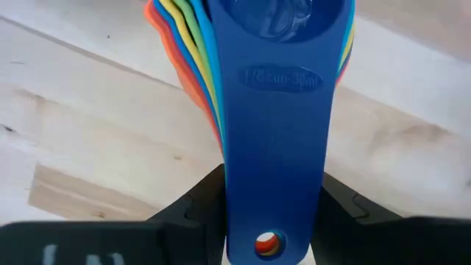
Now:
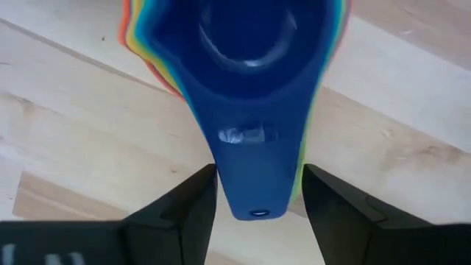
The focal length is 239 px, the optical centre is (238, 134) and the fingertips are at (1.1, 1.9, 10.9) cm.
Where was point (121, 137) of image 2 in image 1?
[130, 129]
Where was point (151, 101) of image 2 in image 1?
[158, 95]
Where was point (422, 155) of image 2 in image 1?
[406, 135]
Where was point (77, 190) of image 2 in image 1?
[88, 179]
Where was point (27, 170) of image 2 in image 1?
[41, 162]
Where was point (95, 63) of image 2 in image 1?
[103, 60]
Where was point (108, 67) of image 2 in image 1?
[115, 63]
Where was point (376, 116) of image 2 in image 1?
[364, 100]
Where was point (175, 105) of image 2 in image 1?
[180, 98]
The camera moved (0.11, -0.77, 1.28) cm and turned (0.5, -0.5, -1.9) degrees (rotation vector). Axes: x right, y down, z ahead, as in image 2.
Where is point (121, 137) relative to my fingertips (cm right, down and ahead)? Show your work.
Match in image 1: (130, 129)
Lens distortion: small, but the parallax is too slight for a reliable depth
Estimated depth ≈ 16.2 cm
Right of the camera = (x - centre x) · depth / focal length = (121 - 238) · 16.2 / 239 = -7.9 cm
Down from the camera = (y - centre y) · depth / focal length = (137 - 134) · 16.2 / 239 = 0.2 cm
From the fingertips = (right, down, depth) - fingertips = (-7.9, 0.2, 16.2) - (1.1, 1.9, 10.9) = (-9.0, -1.7, 5.3) cm
If I closed now, would that point be between the fingertips? no
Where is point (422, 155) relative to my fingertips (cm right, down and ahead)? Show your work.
Match in image 1: (406, 135)
Lens distortion: small
Without the rotation = (406, 135) rotated by (-0.5, 0.5, 1.9) degrees = (409, 143)
Shift in x = 409 - 422 = -13 px
Pixels from centre = 409 - 238 = 171 px
Depth = (focal length · move right - pixels from centre · move ahead) / shift = (239 · 0.11 - 171 · 1.28) / (-13) = (26.29 - 218.88) / (-13) = -192.59 / (-13) = 14.8 cm
Right of the camera = (x - centre x) · depth / focal length = (422 - 238) · 14.8 / 239 = 11.4 cm
Down from the camera = (y - centre y) · depth / focal length = (155 - 134) · 14.8 / 239 = 1.3 cm
From the fingertips = (right, down, depth) - fingertips = (11.4, 1.3, 14.8) - (1.1, 1.9, 10.9) = (10.3, -0.6, 3.9) cm
If I closed now, would that point be between the fingertips? no
